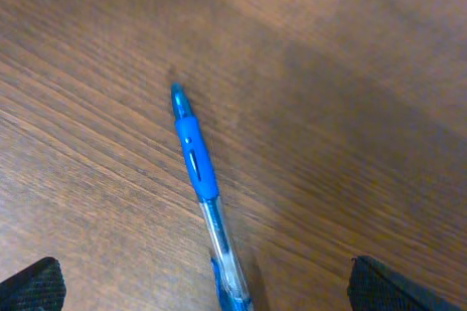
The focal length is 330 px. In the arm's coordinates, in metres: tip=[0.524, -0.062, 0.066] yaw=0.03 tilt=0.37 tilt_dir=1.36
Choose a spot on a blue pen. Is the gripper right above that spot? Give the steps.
Blue pen: pixel (236, 304)
Going straight down, the gripper lands at: (196, 208)
Offset right in the picture ≈ 0.021 m
Offset up in the picture ≈ -0.048 m
Picture right, in the arm's axes = (cos(yaw), sin(yaw)) = (cos(0.03), sin(0.03)) = (1.000, 0.030)
Picture up, in the arm's axes = (-sin(yaw), cos(yaw)) = (-0.030, 1.000)
Move = offset right · picture right + offset up · picture up = 0.021 · (1.000, 0.030) + (-0.048) · (-0.030, 1.000) = (0.022, -0.047) m
New position = tip + move = (0.524, -0.062) + (0.022, -0.047) = (0.546, -0.109) m
Distance to move = √(0.022² + (-0.047)²) = 0.052 m
Lined up (within 0.02 m)? 0.052 ≥ 0.02, so no
